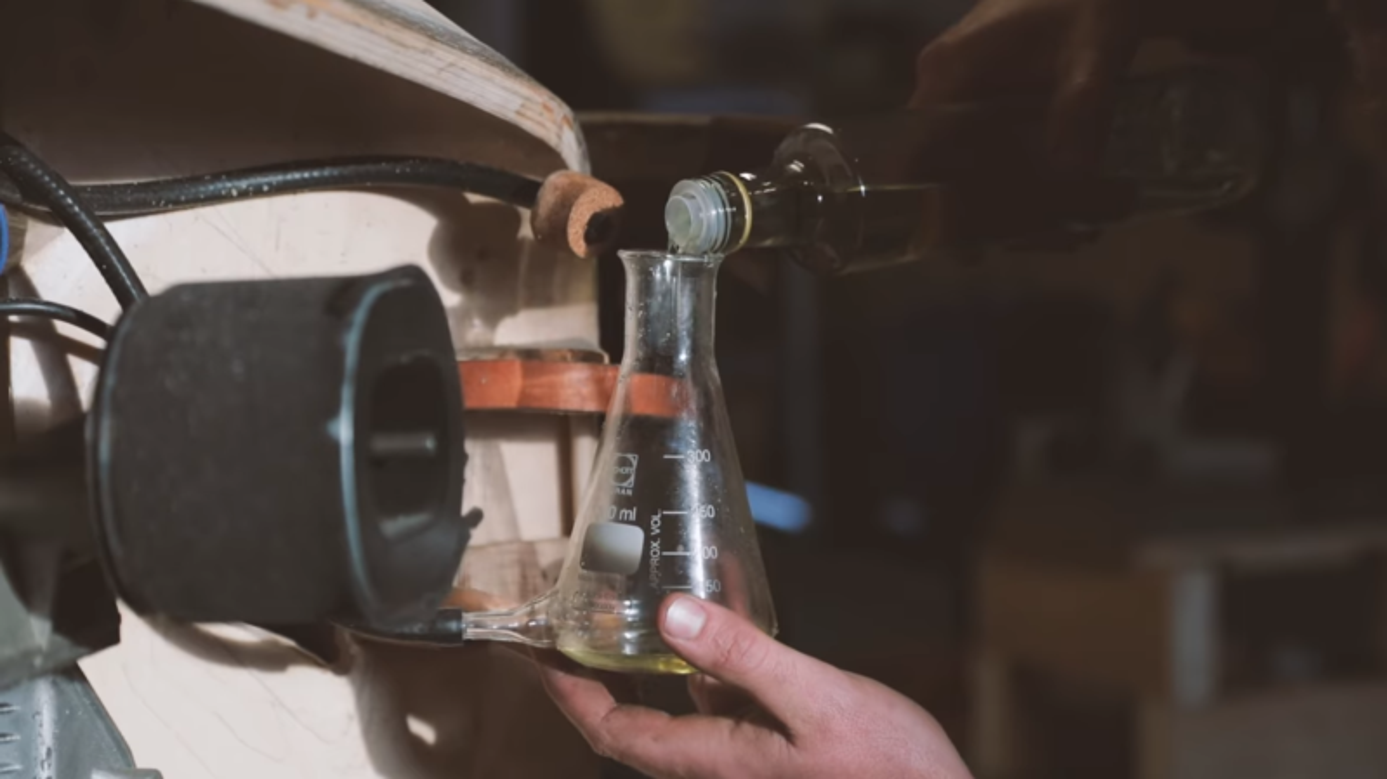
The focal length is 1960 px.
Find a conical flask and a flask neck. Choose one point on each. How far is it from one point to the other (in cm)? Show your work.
Conical flask: at (651, 491), depth ≈ 65.3 cm
Flask neck: at (669, 313), depth ≈ 65.7 cm
Gap across the image ≈ 6.0 cm
Depth gap = 65.7 - 65.3 = 0.4 cm
Total distance = √(gap across the image² + depth gap²) = √(6.0² + 0.4²) = 6.0 cm
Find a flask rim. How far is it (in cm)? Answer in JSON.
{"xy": [667, 257], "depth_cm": 64.3}
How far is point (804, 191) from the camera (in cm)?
72.5
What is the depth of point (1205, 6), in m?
0.806
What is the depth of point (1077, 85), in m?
0.752
